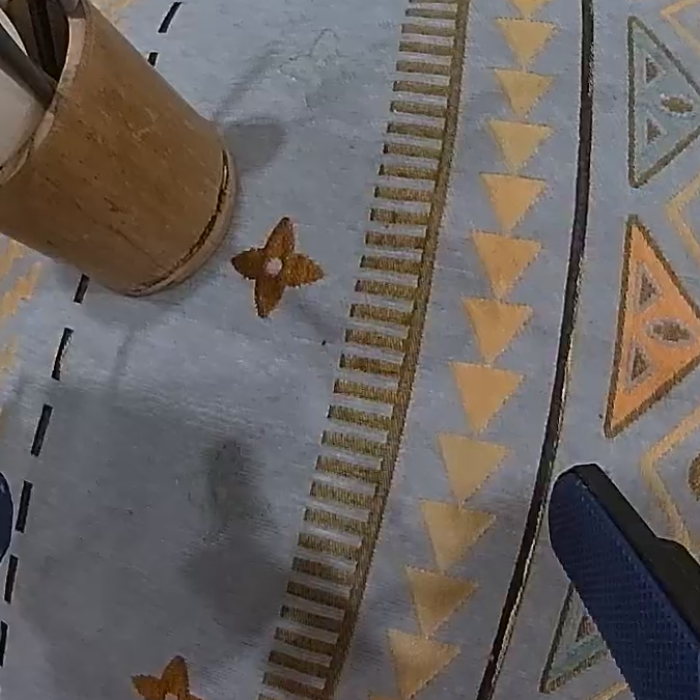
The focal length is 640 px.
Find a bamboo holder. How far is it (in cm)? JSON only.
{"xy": [119, 188], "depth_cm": 23.7}
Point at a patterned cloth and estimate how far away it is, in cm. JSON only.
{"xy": [643, 160], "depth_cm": 23.8}
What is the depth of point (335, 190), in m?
0.289
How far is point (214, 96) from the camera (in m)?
0.329
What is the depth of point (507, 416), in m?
0.234
